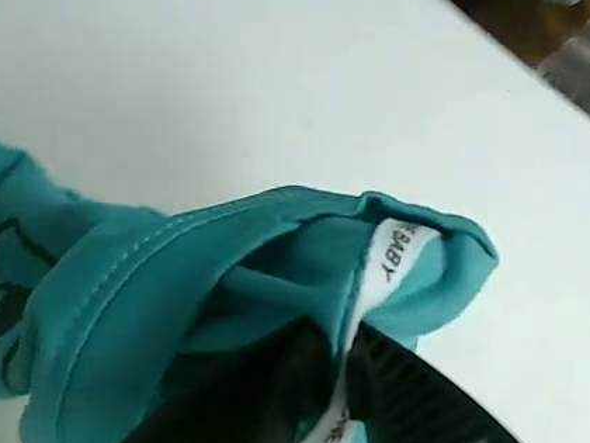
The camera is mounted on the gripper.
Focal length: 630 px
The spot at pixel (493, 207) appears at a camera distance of 389 mm.
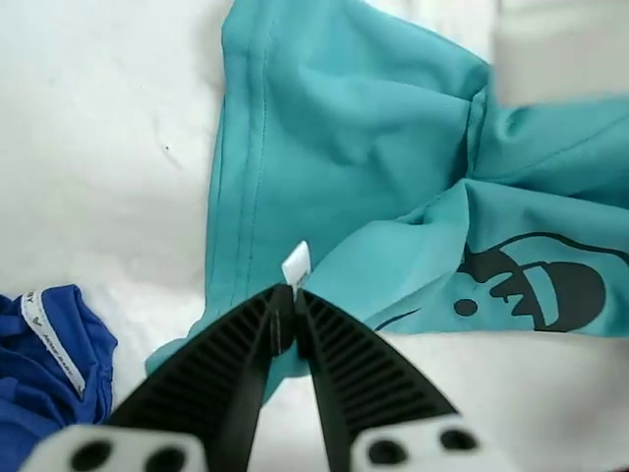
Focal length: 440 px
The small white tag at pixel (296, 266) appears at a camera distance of 156 mm.
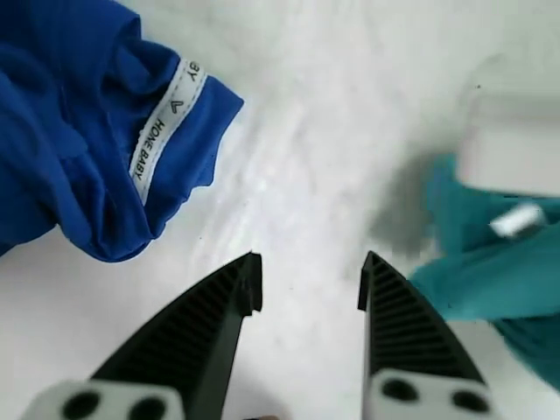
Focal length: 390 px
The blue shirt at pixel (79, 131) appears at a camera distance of 143 mm.
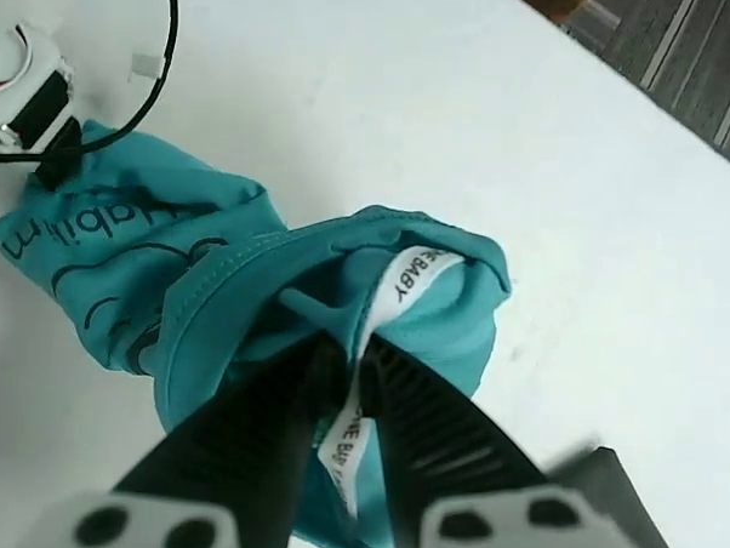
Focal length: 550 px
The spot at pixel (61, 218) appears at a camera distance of 272 mm.
